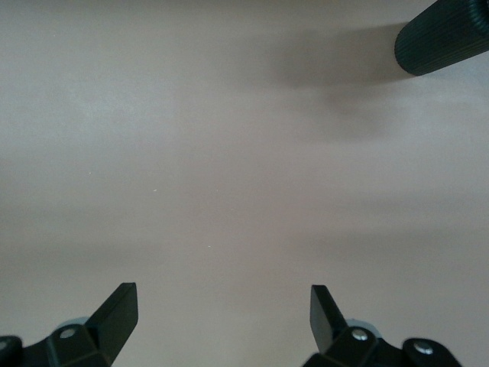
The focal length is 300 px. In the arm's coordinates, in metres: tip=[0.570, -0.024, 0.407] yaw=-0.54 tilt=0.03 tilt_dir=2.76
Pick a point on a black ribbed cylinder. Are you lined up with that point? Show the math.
Black ribbed cylinder: pixel (448, 34)
Where the gripper would land: (245, 190)
Gap right in the image ≈ 0.272 m
Gap up in the image ≈ 0.223 m
Image right, in the arm's axes = (cos(yaw), sin(yaw)) = (cos(-0.54), sin(-0.54)) = (0.858, -0.514)
Image up, in the arm's axes = (-sin(yaw), cos(yaw)) = (0.514, 0.858)
Move = gap right × image right + gap up × image up = 0.272 × (0.858, -0.514) + 0.223 × (0.514, 0.858) = (0.348, 0.052) m
New position = tip + move = (0.570, -0.024) + (0.348, 0.052) = (0.918, 0.028) m
Length of the move = √(0.348² + 0.052²) = 0.352 m
Lined up (within 0.02 m)? 0.352 ≥ 0.02, so no
